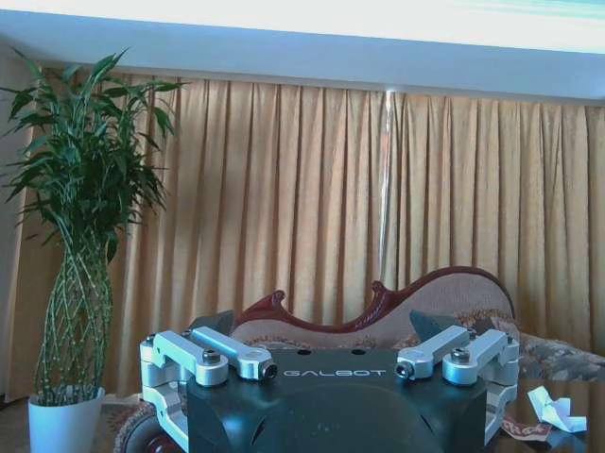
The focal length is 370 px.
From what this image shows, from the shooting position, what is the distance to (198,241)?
2.65 metres

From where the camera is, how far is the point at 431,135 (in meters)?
2.82

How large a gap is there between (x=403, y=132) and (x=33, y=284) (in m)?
2.84

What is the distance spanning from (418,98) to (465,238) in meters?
1.12

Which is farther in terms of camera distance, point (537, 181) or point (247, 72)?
point (537, 181)

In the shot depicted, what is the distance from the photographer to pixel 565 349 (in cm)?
171.1

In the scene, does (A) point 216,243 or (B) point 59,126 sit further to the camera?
(A) point 216,243

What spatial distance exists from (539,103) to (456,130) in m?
0.71

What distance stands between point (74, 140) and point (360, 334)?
5.819 ft

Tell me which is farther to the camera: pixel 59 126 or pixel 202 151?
pixel 202 151

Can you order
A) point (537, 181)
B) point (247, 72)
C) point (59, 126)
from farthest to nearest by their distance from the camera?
point (537, 181)
point (247, 72)
point (59, 126)

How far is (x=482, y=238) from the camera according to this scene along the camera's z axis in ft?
9.10

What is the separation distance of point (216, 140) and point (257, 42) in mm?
827

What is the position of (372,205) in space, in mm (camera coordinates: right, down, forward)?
(504, -191, 2712)

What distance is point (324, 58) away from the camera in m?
2.22

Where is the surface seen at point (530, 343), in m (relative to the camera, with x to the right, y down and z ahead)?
(1.152, 0.567, 1.874)

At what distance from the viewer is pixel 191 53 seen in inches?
87.59

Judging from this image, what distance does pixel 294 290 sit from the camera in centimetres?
265.6

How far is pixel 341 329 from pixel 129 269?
5.052 feet

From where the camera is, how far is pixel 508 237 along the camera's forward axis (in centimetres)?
278.2

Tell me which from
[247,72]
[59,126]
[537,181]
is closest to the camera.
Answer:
[59,126]

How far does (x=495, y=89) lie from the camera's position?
8.251 feet

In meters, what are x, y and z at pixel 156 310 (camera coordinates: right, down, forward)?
(-1.019, 0.545, 2.574)
